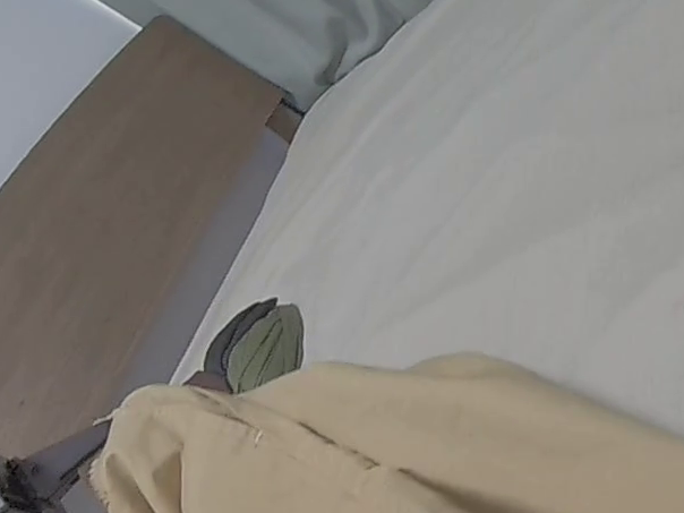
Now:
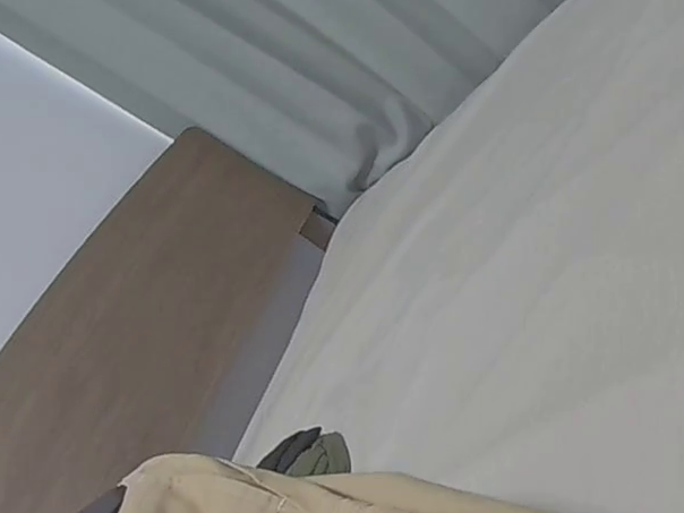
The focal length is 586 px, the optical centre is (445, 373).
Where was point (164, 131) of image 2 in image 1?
[134, 19]
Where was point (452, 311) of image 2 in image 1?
[405, 190]
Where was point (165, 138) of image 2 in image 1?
[134, 26]
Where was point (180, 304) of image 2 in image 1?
[145, 190]
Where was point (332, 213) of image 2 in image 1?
[299, 105]
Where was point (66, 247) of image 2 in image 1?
[32, 133]
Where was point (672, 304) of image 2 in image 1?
[595, 172]
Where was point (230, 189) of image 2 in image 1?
[198, 79]
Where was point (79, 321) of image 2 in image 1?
[45, 204]
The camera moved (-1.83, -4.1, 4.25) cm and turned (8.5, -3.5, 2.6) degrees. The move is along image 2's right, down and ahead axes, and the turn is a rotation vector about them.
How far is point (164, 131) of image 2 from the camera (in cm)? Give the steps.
In image 1: (134, 19)
Lens distortion: too large to triangulate
Depth ≈ 138.3 cm
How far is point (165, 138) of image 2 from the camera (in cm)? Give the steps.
In image 1: (134, 26)
Lens distortion: too large to triangulate
Depth ≈ 139.4 cm
